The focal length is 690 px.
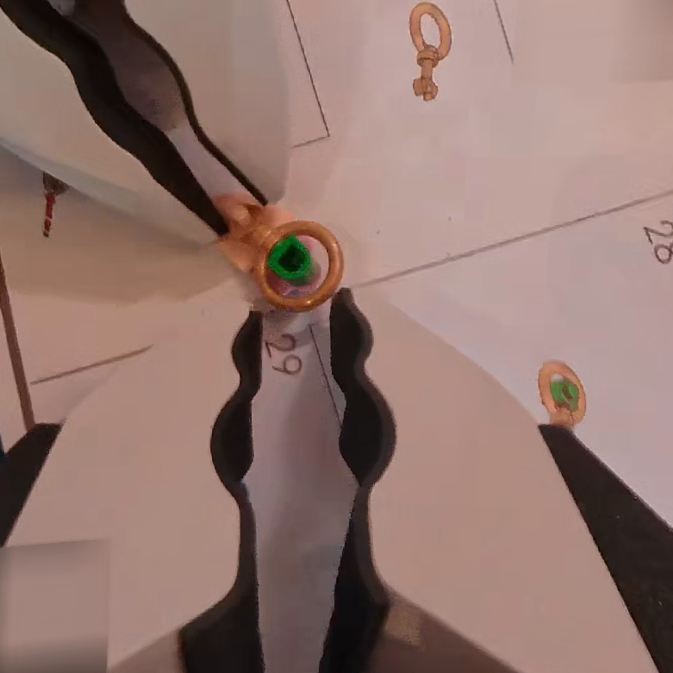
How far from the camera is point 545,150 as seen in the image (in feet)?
0.523

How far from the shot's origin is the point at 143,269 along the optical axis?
15.2 cm

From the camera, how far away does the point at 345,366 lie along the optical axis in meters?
0.121

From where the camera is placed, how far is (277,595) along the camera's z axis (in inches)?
5.32

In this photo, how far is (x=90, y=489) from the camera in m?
0.081

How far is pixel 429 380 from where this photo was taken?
10.3 cm

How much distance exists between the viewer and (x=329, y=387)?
146 millimetres

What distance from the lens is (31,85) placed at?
4.86 inches
